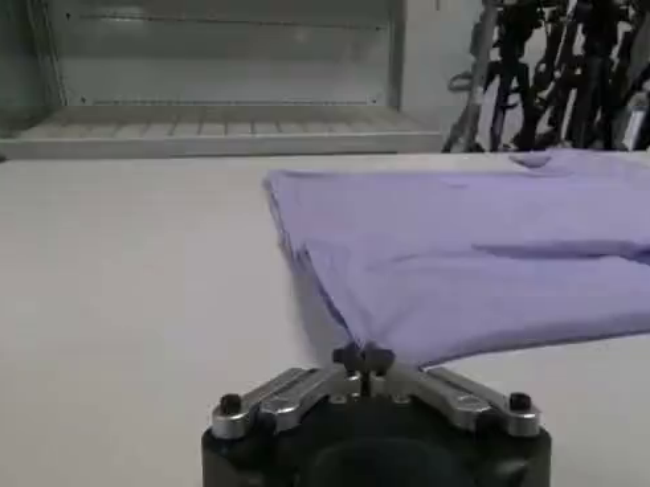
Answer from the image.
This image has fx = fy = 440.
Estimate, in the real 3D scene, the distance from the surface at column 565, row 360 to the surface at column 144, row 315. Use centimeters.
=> 23.7 centimeters
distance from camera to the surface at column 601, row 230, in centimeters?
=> 37.7 centimeters
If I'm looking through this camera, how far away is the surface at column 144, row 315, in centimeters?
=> 25.6 centimeters
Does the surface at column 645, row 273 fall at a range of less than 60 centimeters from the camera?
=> yes
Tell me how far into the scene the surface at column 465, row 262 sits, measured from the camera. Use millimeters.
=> 316 millimeters
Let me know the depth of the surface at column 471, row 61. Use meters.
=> 1.308 meters
